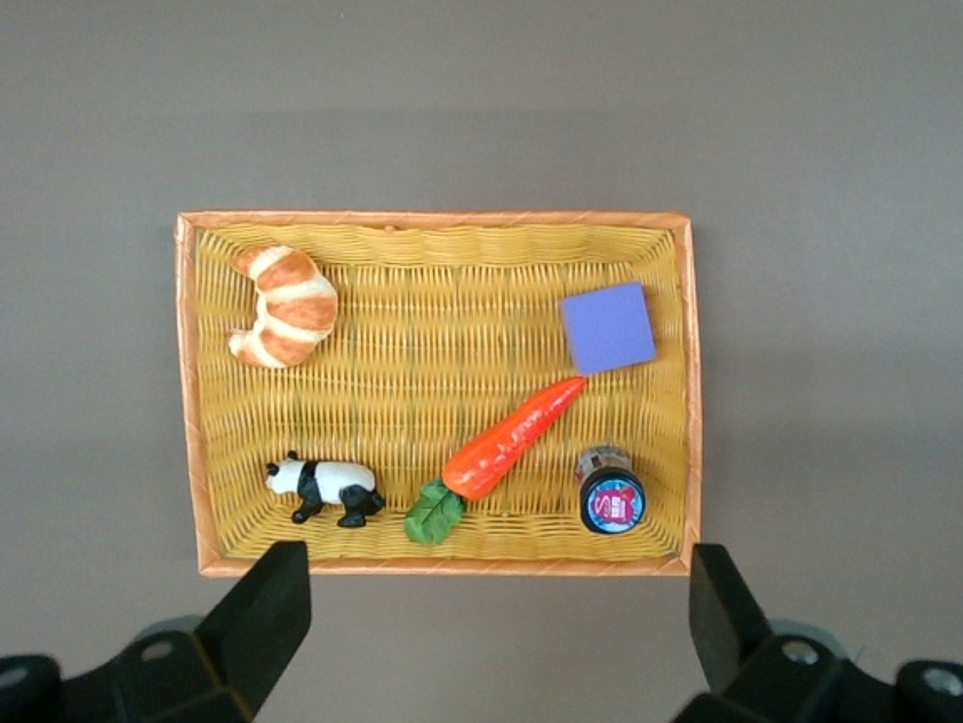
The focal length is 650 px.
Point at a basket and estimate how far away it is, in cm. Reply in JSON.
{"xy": [447, 337], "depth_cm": 55.5}
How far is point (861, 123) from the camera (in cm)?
55.5
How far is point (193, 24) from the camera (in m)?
0.540
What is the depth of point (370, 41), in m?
0.544
